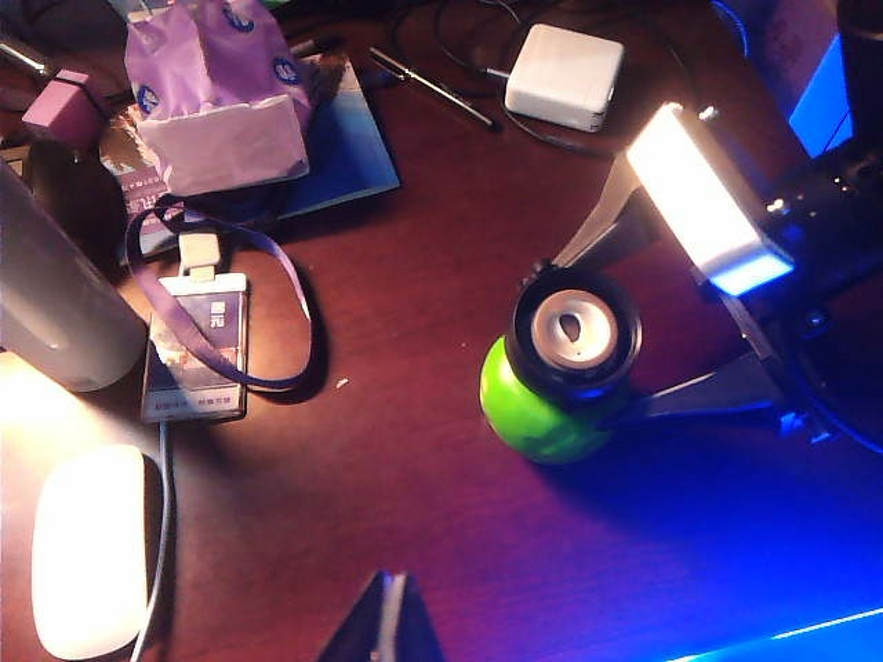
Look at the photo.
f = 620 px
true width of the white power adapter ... 7.9 cm
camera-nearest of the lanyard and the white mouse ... the white mouse
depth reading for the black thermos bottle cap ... 29.8 cm
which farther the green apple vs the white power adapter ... the white power adapter
